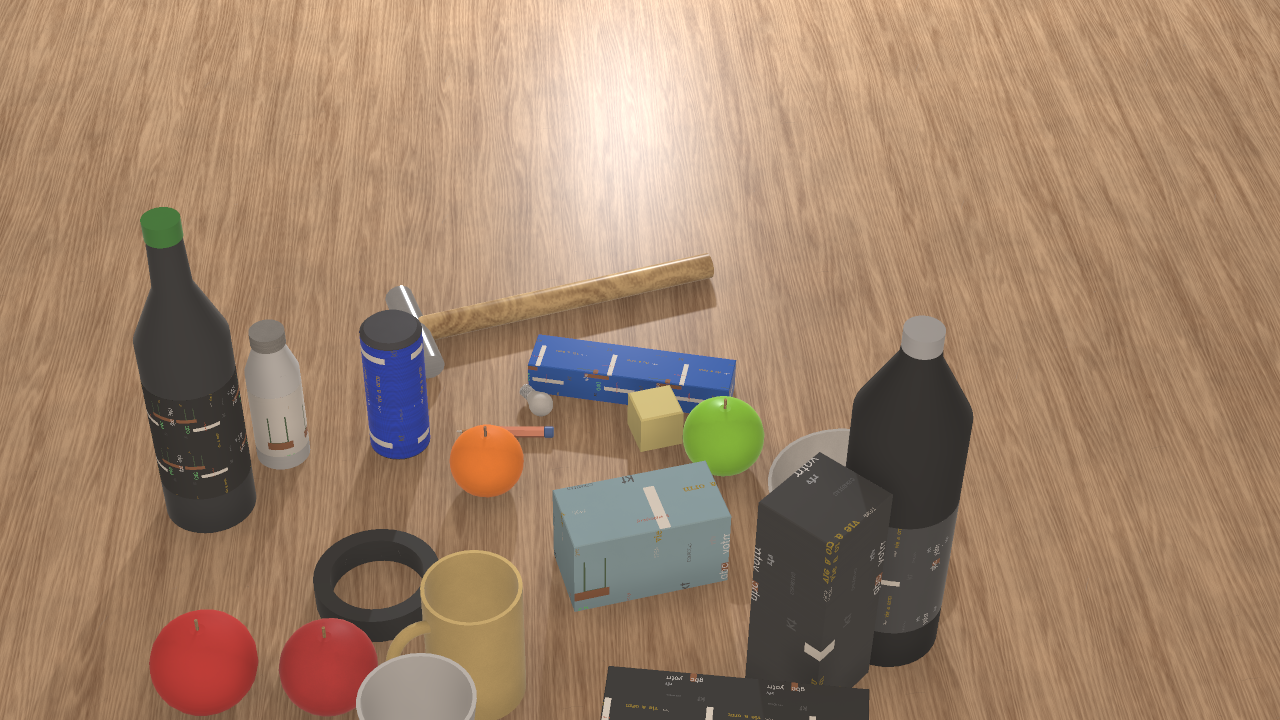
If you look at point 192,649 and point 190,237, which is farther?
point 190,237

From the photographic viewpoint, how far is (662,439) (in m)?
1.706

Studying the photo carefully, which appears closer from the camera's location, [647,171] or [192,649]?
[192,649]

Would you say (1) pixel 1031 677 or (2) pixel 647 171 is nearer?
(1) pixel 1031 677

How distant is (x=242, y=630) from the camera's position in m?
1.463

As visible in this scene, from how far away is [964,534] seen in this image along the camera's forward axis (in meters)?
1.638

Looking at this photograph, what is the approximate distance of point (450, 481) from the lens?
66.06 inches

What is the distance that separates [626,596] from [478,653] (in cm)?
18.3

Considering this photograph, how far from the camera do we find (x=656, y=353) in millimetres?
1761

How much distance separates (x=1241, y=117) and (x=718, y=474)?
847mm

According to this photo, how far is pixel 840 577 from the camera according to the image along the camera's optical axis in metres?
1.387

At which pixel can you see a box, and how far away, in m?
[641,535], 1.528 m

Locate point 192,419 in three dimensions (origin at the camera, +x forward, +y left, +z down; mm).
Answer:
(1543, 359, 48)

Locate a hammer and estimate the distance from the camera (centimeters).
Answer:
(544, 301), 183.6 centimeters

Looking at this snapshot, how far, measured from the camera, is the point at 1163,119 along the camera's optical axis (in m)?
2.132

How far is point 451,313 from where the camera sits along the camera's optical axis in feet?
5.953

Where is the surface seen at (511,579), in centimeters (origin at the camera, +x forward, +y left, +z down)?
(145.6, 9.7, 16.6)

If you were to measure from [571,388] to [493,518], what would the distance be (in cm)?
16.9

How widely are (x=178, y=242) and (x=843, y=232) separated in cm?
75.0
